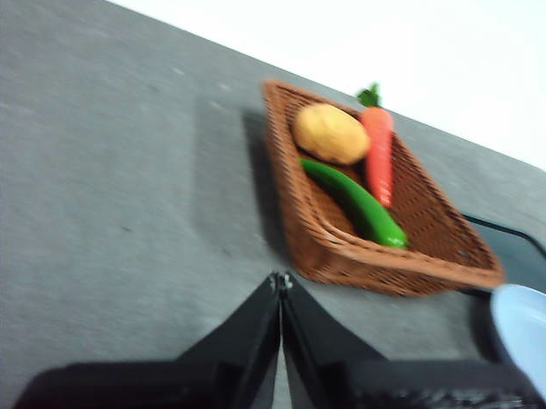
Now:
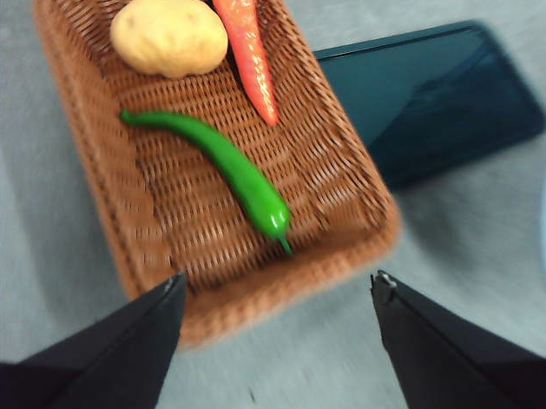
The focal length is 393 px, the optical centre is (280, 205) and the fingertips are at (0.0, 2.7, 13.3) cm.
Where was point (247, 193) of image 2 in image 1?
[372, 220]
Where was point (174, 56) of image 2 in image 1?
[335, 136]
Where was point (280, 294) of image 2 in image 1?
[402, 259]
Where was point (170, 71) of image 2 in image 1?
[324, 149]
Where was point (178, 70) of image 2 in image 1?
[331, 150]
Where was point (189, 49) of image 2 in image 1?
[346, 136]
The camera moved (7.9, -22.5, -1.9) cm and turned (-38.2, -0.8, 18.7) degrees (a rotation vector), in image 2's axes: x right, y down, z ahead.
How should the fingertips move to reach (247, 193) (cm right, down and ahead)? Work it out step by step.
Match in image 1: (372, 220)
Lens distortion: small
Corrected for the turn = (372, 220) rotated by (38.2, 0.8, -18.7) degrees = (351, -121)
Disparity in y = -121 - 193 = -314 px
Pixels from centre = -121 - 205 = -326 px
Depth = (focal length * move down - pixels from centre * move ahead) / disparity = (393 * (-22.5) - (-326) * (-1.9)) / (-314) = (-8842.5 - 619.4) / (-314) = -9461.9 / (-314) = 30.1 cm
Right of the camera = (x - centre x) * depth / focal length = (247 - 280) * 30.1 / 393 = -2.5 cm
Down from the camera = (y - centre y) * depth / focal length = (193 - 205) * 30.1 / 393 = -0.9 cm
Offset = (right, down, depth) - fingertips = (-2.5, -0.9, 30.1) - (0.0, 2.7, 13.3) = (-2.5, -3.6, 16.8) cm
Is that point where the fingertips would close? no
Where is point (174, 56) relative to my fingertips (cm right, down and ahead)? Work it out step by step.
Match in image 1: (335, 136)
Lens distortion: small
Corrected for the turn = (335, 136) rotated by (38.2, 0.8, -18.7) degrees = (273, -256)
Disparity in y = -256 - 56 = -312 px
Pixels from centre = -256 - 205 = -461 px
Depth = (focal length * move down - pixels from centre * move ahead) / disparity = (393 * (-22.5) - (-461) * (-1.9)) / (-312) = (-8842.5 - 875.9) / (-312) = -9718.4 / (-312) = 31.1 cm
Right of the camera = (x - centre x) * depth / focal length = (174 - 280) * 31.1 / 393 = -8.4 cm
Down from the camera = (y - centre y) * depth / focal length = (56 - 205) * 31.1 / 393 = -11.8 cm
Offset = (right, down, depth) - fingertips = (-8.4, -11.8, 31.1) - (0.0, 2.7, 13.3) = (-8.4, -14.5, 17.8) cm
Is that point where the fingertips would close? no
